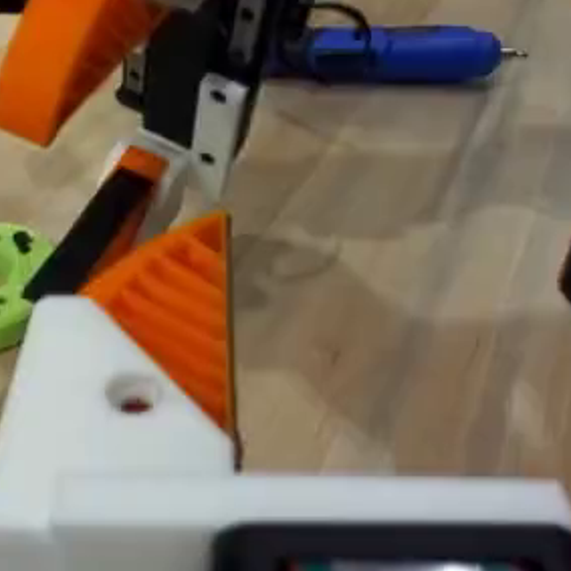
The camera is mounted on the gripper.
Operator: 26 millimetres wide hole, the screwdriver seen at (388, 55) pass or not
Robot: no
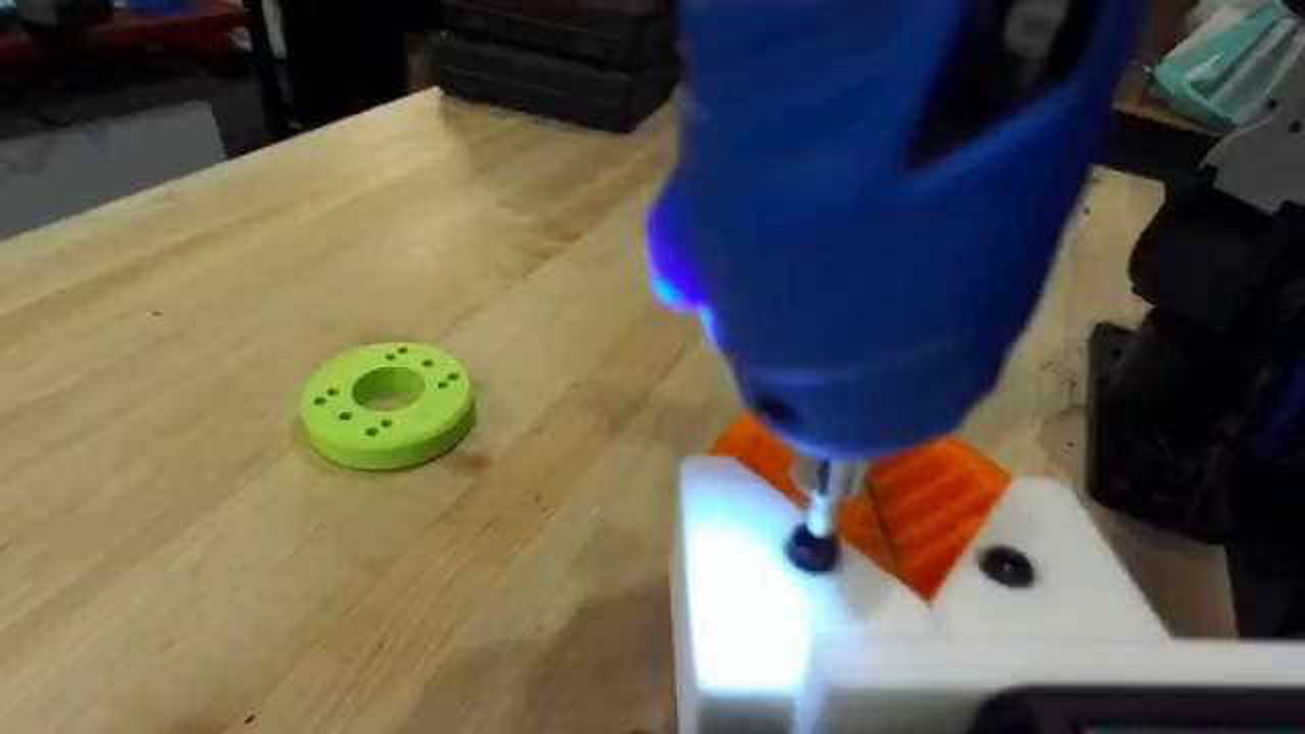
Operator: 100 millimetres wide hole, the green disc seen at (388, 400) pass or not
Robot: yes
